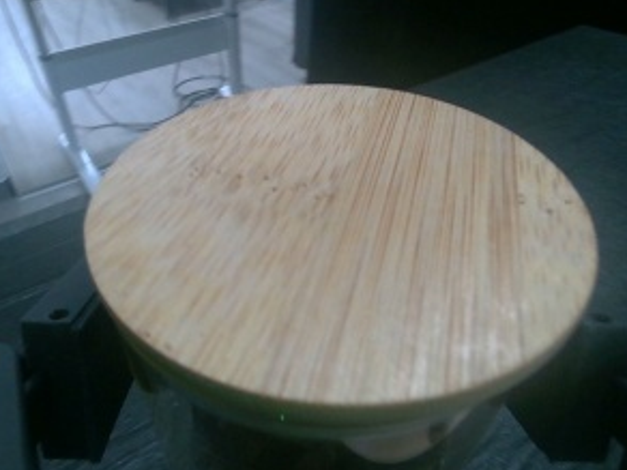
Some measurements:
<question>Locate the bamboo lid with one point.</question>
<answer>(340, 239)</answer>
<question>Who's farther from the camera here, the point at (67, 95) or the point at (355, 41)? Reply in plain English.</question>
<answer>the point at (67, 95)</answer>
<question>Find the depth of the point at (7, 385). Reply in plain English.</question>
<answer>Around 59 mm.</answer>
